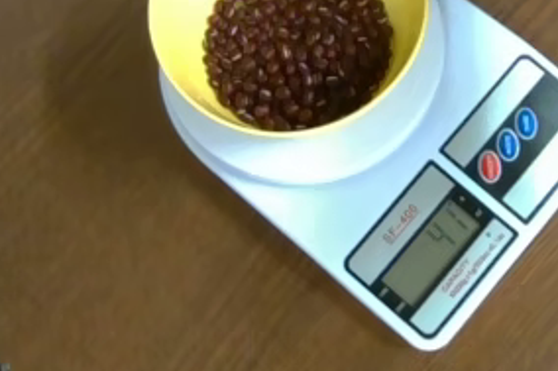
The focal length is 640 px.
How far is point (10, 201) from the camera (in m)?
0.350
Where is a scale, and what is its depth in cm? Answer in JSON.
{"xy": [417, 203], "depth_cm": 31.0}
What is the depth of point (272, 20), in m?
0.310
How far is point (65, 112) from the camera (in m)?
0.359
